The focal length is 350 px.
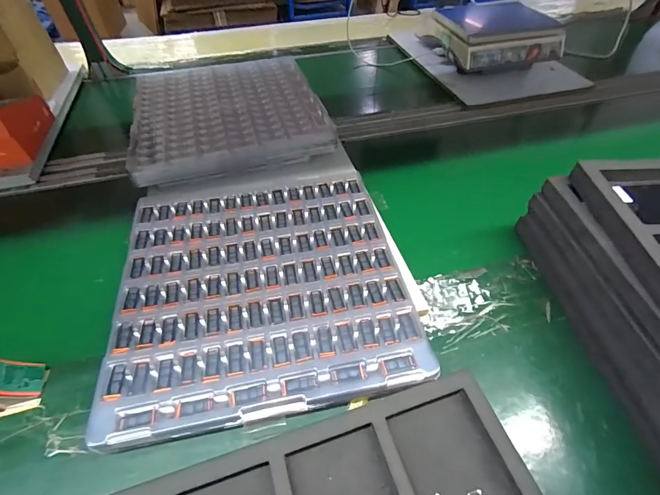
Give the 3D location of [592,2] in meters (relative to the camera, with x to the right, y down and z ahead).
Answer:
(1.177, -1.100, 1.561)

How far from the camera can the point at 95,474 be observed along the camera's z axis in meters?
0.383

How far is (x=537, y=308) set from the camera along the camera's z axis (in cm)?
51.5

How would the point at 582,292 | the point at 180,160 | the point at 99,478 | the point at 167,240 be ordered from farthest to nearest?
the point at 180,160 → the point at 167,240 → the point at 582,292 → the point at 99,478

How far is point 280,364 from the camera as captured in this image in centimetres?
42.0

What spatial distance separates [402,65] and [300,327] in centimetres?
95.6

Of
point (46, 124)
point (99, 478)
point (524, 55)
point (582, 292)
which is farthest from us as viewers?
point (524, 55)

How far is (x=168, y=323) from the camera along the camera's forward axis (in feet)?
1.487

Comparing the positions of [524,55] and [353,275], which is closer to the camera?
[353,275]

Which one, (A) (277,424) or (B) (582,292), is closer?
(A) (277,424)

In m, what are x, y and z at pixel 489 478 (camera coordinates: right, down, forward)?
(0.169, 0.245, 0.367)

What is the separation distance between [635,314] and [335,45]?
1174mm

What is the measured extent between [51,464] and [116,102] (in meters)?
1.018

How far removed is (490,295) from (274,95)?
602 millimetres

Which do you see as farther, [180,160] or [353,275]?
[180,160]

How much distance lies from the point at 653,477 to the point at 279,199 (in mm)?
603

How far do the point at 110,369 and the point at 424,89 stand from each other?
1045 mm

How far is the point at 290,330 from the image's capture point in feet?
1.462

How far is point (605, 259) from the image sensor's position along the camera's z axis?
43.3 cm

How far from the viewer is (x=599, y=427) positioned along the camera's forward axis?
16.41 inches

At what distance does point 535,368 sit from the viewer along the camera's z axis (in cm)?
46.0

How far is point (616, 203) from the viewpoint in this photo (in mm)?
437

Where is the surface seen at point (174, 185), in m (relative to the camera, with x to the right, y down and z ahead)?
(-0.295, -0.118, 0.660)
